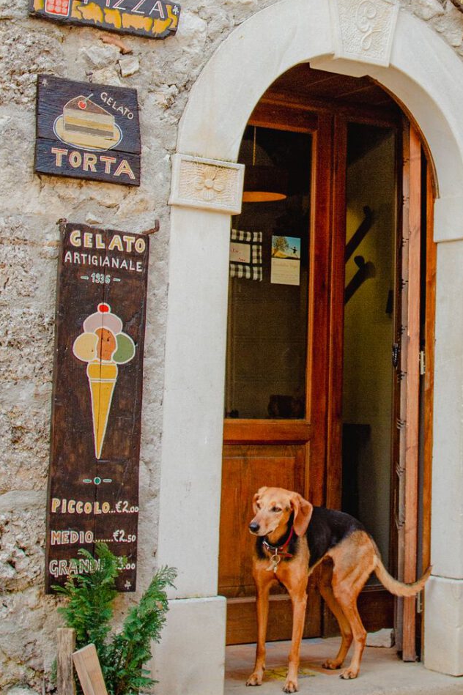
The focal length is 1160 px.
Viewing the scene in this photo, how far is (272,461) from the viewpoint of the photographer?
17.2 ft

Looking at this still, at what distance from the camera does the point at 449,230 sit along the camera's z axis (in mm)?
4607

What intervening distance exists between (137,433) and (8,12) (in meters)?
1.42

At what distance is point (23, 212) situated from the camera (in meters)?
3.69

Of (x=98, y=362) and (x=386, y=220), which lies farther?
(x=386, y=220)

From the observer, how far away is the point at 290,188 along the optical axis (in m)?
5.35

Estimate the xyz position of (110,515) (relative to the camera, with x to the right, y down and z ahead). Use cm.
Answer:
(-38, 53, 381)

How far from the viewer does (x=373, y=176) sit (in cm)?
554

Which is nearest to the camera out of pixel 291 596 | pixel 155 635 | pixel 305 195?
pixel 155 635

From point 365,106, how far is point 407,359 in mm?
1328

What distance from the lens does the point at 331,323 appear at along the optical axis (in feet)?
17.5

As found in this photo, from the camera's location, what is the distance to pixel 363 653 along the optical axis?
15.7 ft

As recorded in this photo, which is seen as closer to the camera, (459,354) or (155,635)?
(155,635)

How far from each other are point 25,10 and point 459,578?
2642mm

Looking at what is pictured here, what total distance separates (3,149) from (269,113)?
188 centimetres

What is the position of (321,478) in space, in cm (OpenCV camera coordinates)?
(41, 59, 530)

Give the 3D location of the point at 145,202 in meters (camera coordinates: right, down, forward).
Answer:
(-0.29, -0.49, 3.90)

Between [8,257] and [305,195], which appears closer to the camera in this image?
[8,257]

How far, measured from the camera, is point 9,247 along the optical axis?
12.0 ft

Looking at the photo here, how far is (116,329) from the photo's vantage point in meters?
3.82

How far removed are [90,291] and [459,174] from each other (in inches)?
65.3

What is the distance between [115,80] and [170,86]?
0.20m

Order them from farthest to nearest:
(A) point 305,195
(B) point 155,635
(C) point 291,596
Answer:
(A) point 305,195 > (C) point 291,596 > (B) point 155,635
